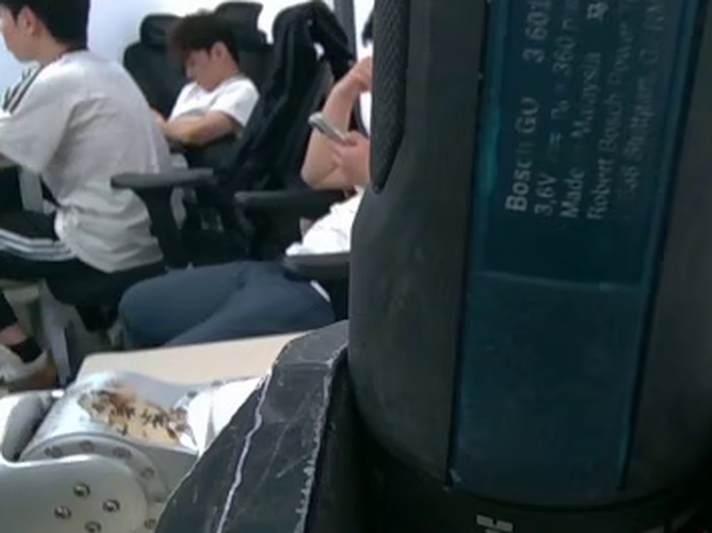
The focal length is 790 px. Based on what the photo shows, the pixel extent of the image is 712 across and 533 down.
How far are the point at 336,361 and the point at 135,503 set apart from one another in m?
0.23

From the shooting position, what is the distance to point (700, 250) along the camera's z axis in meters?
0.06

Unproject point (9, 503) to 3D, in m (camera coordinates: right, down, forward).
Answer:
(-0.119, 0.083, 0.297)

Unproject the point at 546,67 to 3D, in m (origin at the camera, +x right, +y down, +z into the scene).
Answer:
(0.014, -0.014, 0.056)

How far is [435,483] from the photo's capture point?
6.9 cm

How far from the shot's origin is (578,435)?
0.208 feet

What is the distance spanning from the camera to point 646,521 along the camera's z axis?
0.223 feet

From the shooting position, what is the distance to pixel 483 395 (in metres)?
0.06

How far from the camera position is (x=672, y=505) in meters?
0.07

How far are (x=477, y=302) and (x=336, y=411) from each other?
0.72 inches

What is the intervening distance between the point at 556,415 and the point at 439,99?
27mm

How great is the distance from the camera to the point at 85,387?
1.023 feet

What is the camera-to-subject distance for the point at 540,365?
0.06 m

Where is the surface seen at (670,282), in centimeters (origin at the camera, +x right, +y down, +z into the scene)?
(2.4, 0.1, 5.9)

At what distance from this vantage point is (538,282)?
60mm
